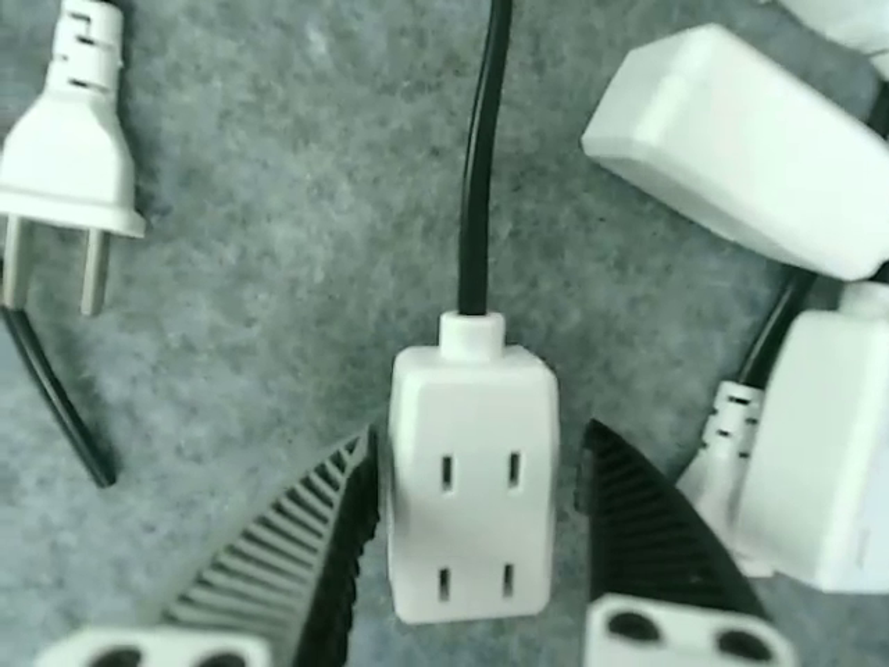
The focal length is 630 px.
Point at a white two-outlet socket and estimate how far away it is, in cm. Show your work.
Location: (472, 478)
Edge pixels: (470, 618), (475, 317)
Size in the image = sqrt((475 - 470)^2 + (618 - 317)^2) = 301 px
Real size: about 5.6 cm
Distance from the camera = focal length * real size / size in the image = 630 * 5.6 / 301 = 11.7 cm
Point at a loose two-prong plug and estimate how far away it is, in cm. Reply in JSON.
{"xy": [70, 152], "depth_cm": 10.2}
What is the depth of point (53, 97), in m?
0.10
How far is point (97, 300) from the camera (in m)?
0.11
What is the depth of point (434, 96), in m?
0.11
